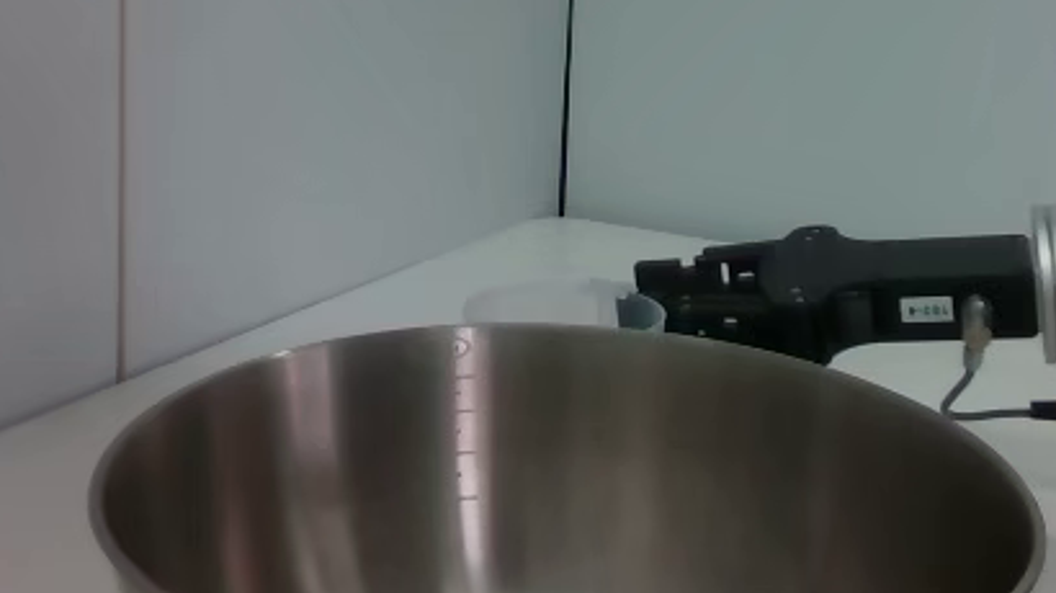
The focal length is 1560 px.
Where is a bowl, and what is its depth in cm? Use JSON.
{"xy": [567, 511], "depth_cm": 48.1}
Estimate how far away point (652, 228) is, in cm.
104.2
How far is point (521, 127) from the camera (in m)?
0.99
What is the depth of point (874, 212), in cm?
97.1
